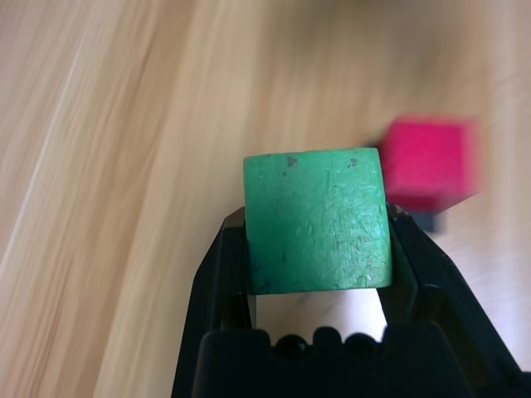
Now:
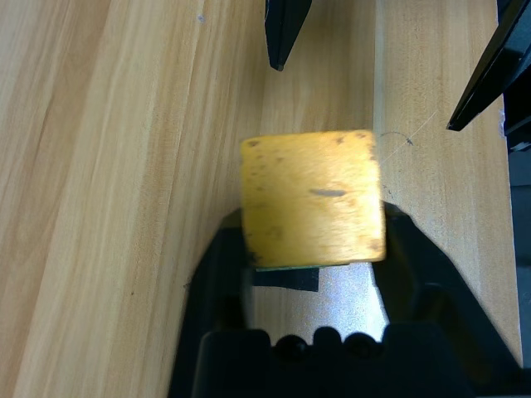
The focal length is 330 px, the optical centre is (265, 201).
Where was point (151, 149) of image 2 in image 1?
[252, 96]
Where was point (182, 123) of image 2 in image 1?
[284, 71]
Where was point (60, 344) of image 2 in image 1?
[157, 287]
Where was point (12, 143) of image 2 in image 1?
[109, 88]
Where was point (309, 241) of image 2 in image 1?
moved
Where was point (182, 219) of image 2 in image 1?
hidden
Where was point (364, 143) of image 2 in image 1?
moved
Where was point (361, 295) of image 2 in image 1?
[487, 252]
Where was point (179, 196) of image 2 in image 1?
[282, 142]
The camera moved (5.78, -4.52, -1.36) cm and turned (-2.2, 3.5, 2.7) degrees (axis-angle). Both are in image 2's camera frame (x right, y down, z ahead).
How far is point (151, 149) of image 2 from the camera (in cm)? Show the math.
Match in image 1: (252, 96)
Lens distortion: small
Without the rotation = (252, 96) rotated by (2.2, -3.5, -2.7) degrees = (226, 83)
Parallax in x = 226 − 151 = 75 px
Pixels from centre = 226 − 265 = -39 px
Depth = (focal length × move right − pixels from centre × move ahead) / parallax = (330 × 5.78 − (-39) × (-1.36)) / 75 = (1907.4 − 53.04) / 75 = 1854.36 / 75 = 24.7 cm
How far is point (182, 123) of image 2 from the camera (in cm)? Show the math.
Match in image 1: (284, 71)
Lens distortion: small
Without the rotation = (284, 71) rotated by (2.2, -3.5, -2.7) degrees = (257, 56)
Parallax in x = 257 − 182 = 75 px
Pixels from centre = 257 − 265 = -8 px
Depth = (focal length × move right − pixels from centre × move ahead) / parallax = (330 × 5.78 − (-8) × (-1.36)) / 75 = (1907.4 − 10.88) / 75 = 1896.52 / 75 = 25.3 cm
